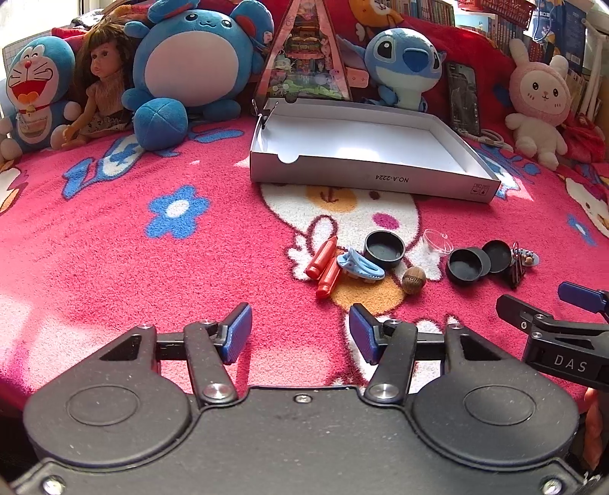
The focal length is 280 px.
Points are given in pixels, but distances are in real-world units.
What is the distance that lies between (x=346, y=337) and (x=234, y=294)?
0.081 m

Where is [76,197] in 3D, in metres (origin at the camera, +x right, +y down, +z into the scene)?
(-0.277, -0.052, 0.264)

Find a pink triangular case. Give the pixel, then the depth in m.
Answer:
(310, 63), 0.409 m

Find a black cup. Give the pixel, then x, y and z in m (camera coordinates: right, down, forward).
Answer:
(383, 249), at (0.066, 0.008, 0.227)

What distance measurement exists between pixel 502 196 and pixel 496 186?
60mm

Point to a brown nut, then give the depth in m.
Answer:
[413,280], 0.193 m

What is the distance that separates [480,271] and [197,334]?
219 millimetres

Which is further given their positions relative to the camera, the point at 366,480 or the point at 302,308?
the point at 302,308

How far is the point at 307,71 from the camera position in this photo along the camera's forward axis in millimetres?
419

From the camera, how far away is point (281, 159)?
0.888ft

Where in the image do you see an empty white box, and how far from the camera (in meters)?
(376, 179), 0.285 meters

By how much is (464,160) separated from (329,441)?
42.3 cm

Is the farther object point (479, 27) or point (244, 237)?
point (479, 27)

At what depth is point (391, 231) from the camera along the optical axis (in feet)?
0.819

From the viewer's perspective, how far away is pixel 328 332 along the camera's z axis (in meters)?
0.174

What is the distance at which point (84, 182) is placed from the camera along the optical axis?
282 mm

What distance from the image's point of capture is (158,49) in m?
0.308

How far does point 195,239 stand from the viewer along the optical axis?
22.7 cm

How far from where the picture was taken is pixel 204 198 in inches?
10.53

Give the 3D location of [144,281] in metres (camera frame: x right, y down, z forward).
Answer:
(-0.119, 0.032, 0.189)

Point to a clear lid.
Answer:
[436,240]

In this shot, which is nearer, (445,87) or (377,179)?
(377,179)

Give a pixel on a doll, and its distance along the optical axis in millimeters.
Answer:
(101, 91), 358 millimeters
